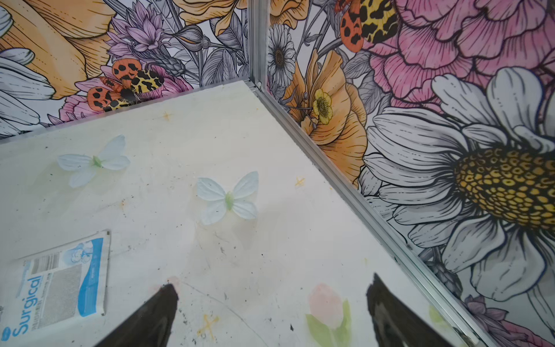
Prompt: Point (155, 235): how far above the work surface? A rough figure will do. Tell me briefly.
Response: Relative to the work surface, the height of point (155, 235) is 0 centimetres.

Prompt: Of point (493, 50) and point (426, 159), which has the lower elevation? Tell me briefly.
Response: Of point (493, 50) and point (426, 159), point (426, 159) is lower.

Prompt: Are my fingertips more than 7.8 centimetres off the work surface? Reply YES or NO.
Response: YES

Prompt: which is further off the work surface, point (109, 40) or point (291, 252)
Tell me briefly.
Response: Of point (109, 40) and point (291, 252), point (109, 40) is higher.

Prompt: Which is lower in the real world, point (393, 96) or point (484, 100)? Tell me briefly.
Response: The one that's lower is point (393, 96).

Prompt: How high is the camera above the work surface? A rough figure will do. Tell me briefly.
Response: The lens's height over the work surface is 27 centimetres.

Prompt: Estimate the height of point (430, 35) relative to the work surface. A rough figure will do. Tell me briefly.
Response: Measured up from the work surface, point (430, 35) is at 20 centimetres.

